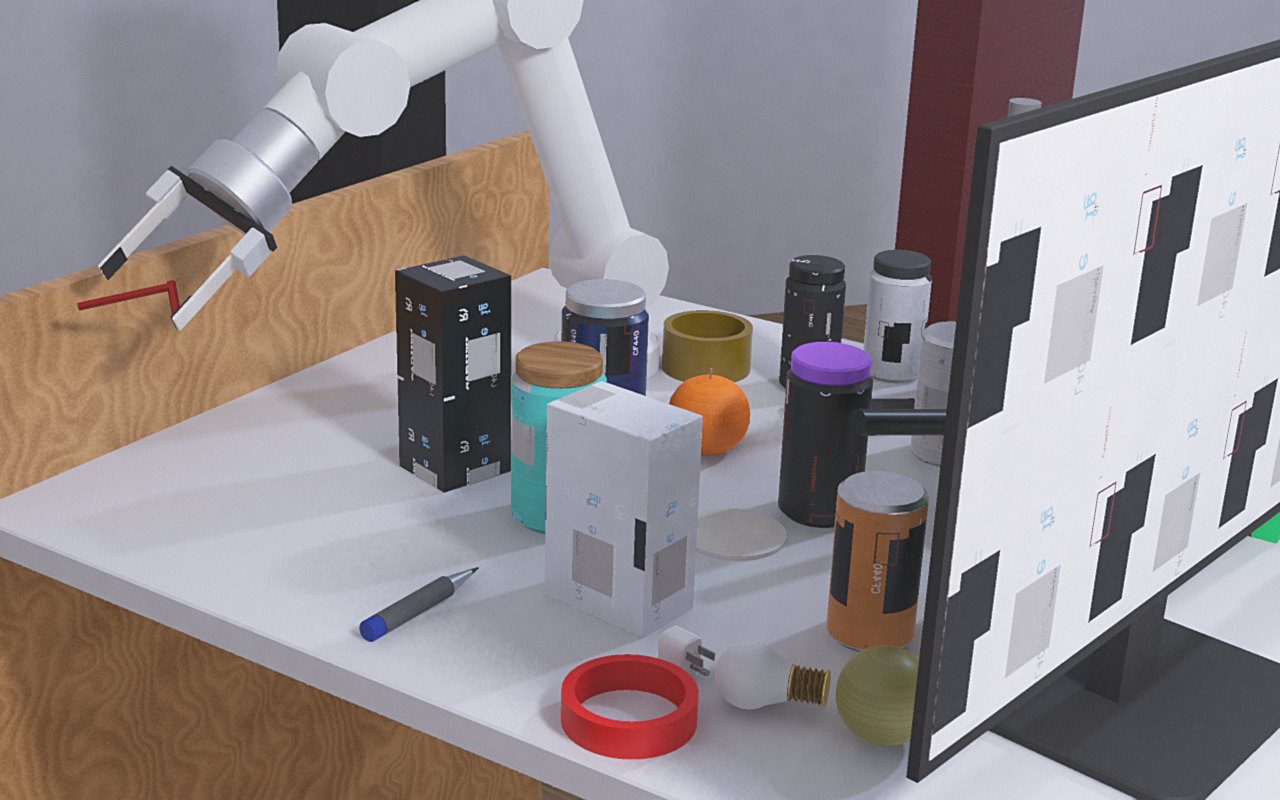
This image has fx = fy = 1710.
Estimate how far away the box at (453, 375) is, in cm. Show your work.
Actual span ≈ 20.2 cm
Endpoints: (453, 257), (453, 489)
Span in the image = 489 − 257 = 232 px
Distance = focal length × actual span ÷ span in the image = 1710 × 20.2 ÷ 232 = 148.9 cm
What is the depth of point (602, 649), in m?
1.256
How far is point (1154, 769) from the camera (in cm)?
111.9
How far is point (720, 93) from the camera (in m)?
4.355
